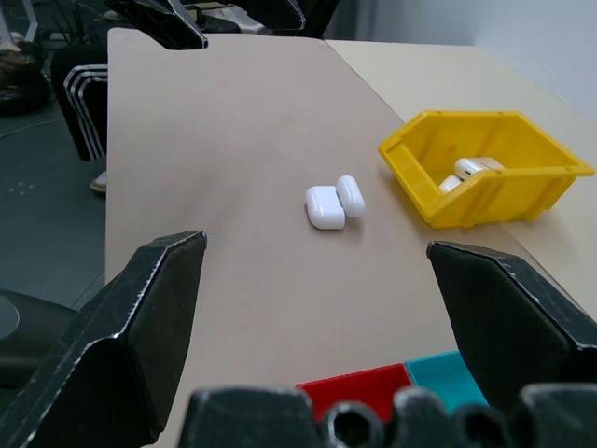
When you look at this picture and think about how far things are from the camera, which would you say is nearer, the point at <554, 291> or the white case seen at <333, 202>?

point at <554, 291>

